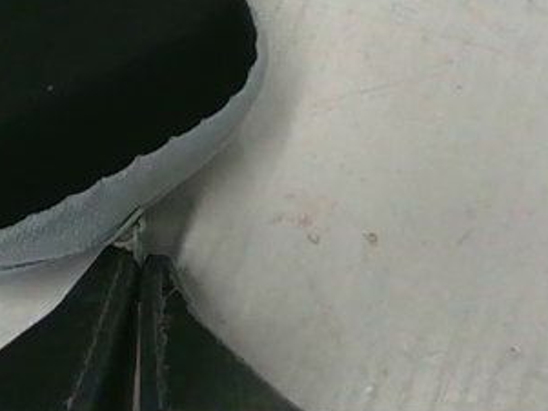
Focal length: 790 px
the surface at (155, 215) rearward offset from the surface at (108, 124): 4.0 cm
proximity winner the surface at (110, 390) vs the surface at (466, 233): the surface at (110, 390)
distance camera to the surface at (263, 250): 15.7 cm
